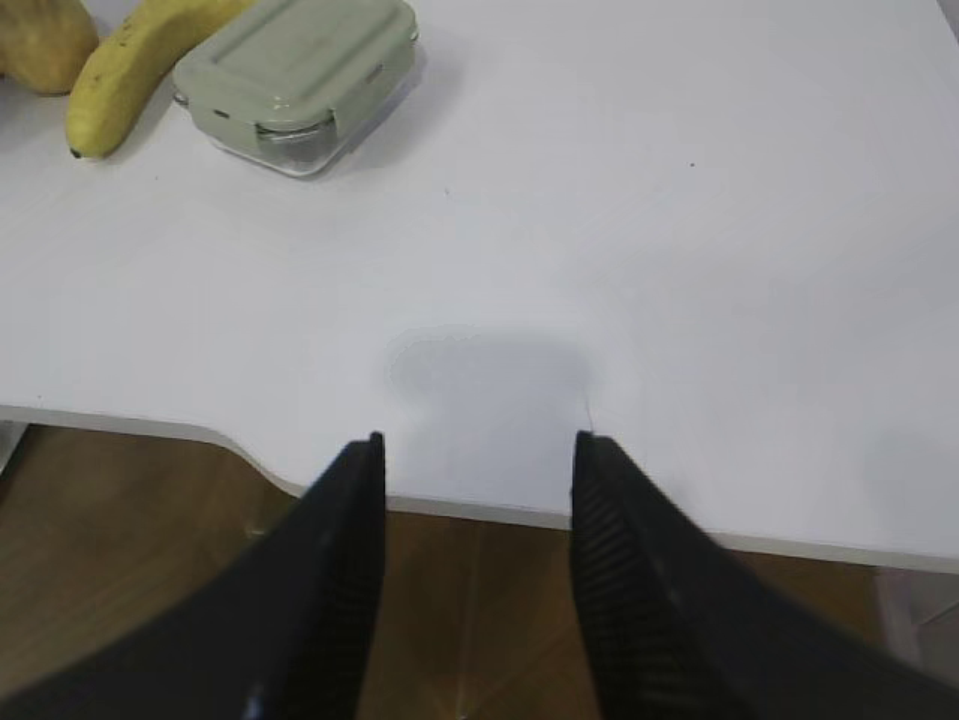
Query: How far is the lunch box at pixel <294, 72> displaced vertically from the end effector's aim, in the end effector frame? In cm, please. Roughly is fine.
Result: Roughly 3 centimeters up.
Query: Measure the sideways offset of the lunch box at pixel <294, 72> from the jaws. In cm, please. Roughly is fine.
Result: It's 10 centimeters left.
